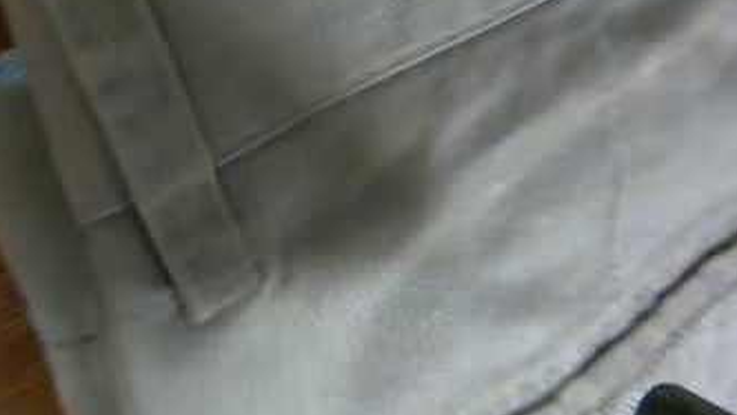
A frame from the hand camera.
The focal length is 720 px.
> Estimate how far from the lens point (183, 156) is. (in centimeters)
8.3
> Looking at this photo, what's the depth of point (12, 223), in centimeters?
8.9
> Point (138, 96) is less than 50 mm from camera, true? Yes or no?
no
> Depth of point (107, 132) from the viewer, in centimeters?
7.9
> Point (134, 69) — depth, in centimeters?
7.8
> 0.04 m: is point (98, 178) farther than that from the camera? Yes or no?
yes
